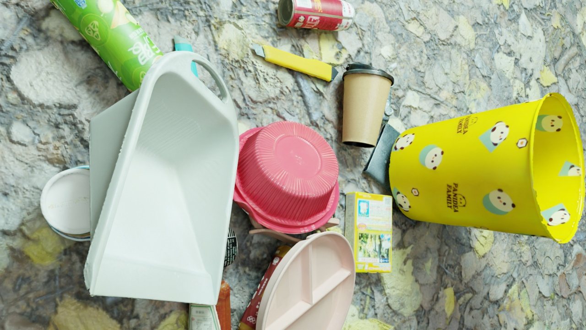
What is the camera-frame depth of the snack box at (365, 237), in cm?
75.4
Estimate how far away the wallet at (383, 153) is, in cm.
81.4
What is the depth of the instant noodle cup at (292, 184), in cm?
63.0
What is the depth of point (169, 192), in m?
0.419
